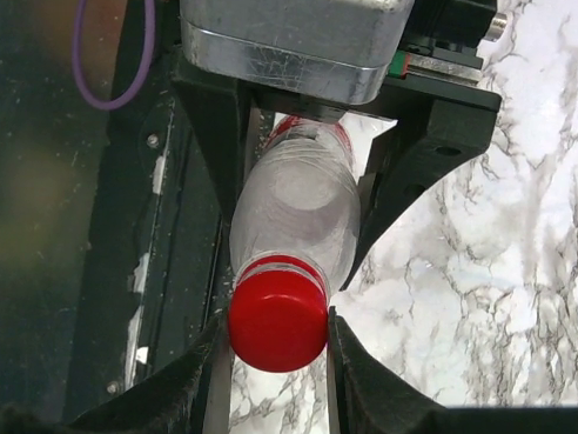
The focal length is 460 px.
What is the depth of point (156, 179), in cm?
44.3
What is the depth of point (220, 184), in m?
0.19
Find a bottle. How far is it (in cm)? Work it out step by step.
Position in the image: (295, 221)
Edges: (231, 235), (352, 255)
Size in the image = sqrt((352 - 231)^2 + (255 - 235)^2) = 123 px
Actual size: about 5.0 cm
Distance from the camera = focal length * actual size / size in the image = 460 * 5.0 / 123 = 18.7 cm
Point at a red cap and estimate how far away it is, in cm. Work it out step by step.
Position in the image: (277, 309)
Edges: (277, 255), (277, 372)
Size in the image = 372 - 255 = 117 px
Actual size: about 3.7 cm
Distance from the camera = focal length * actual size / size in the image = 460 * 3.7 / 117 = 14.5 cm
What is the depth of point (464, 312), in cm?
43.4
